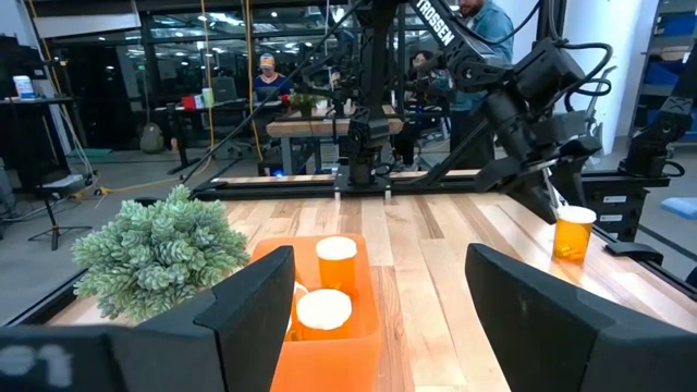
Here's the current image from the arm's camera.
<question>Is the tool tip closer to the white cap at (322, 308) or the plant at (163, 252)? Tell me briefly.</question>
<answer>Nearer: the white cap</answer>
